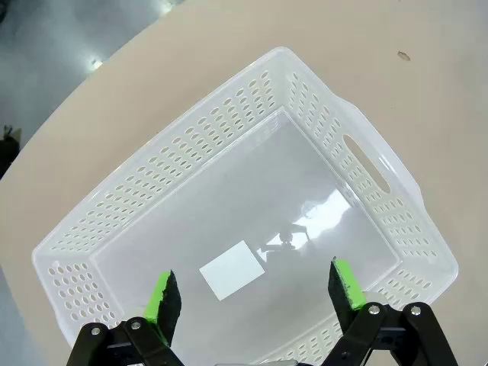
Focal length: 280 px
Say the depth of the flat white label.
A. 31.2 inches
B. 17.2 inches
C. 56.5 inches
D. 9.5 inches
D.

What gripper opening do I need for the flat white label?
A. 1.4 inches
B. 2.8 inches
A.

